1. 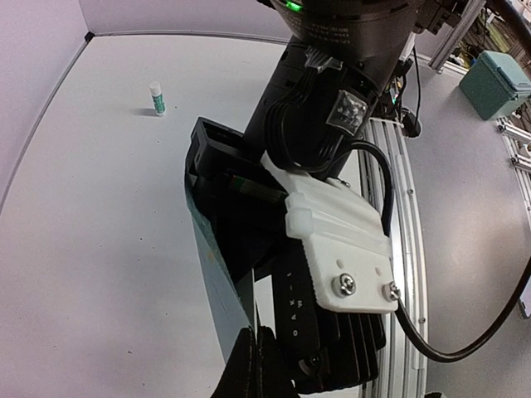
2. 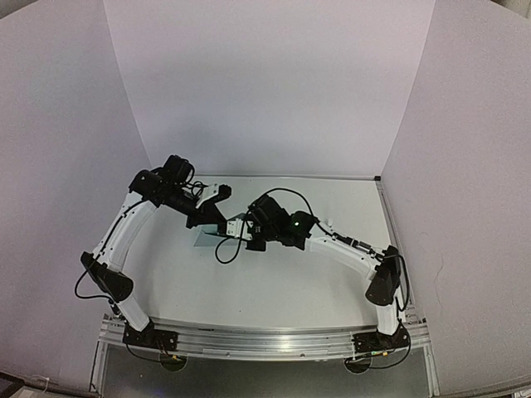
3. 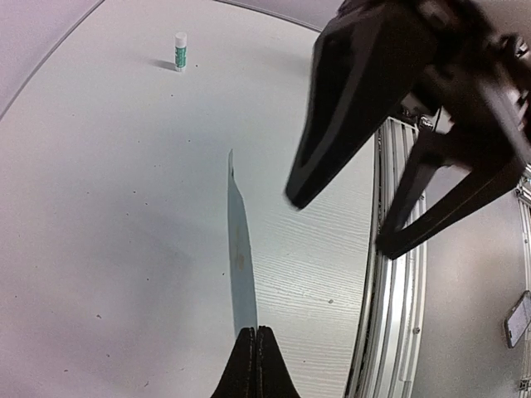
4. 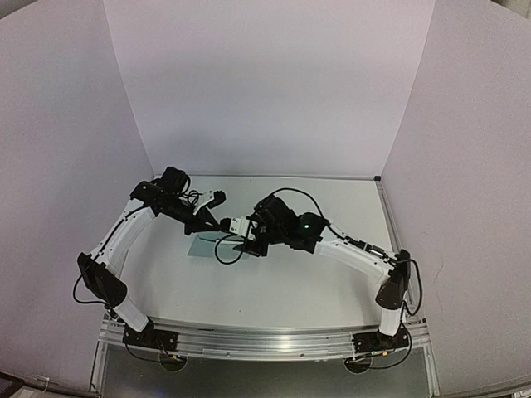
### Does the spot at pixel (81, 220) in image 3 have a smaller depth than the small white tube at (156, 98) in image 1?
Yes

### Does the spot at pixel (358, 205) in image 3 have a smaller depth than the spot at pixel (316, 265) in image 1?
No

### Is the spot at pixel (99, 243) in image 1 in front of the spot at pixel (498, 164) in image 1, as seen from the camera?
Yes

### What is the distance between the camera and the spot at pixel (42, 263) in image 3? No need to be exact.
12 inches

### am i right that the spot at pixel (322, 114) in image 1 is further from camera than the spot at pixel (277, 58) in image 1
No

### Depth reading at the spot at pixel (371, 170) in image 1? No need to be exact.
20 inches

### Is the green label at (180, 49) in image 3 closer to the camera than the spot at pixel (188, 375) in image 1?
No

